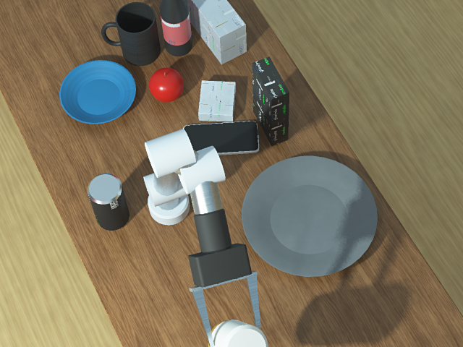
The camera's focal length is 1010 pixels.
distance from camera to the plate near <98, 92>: 2.15 m
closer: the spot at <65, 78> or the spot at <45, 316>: the spot at <65, 78>
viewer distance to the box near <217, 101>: 2.11 m
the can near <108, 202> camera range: 1.89 m
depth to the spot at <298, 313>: 1.90 m
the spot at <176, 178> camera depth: 1.77 m
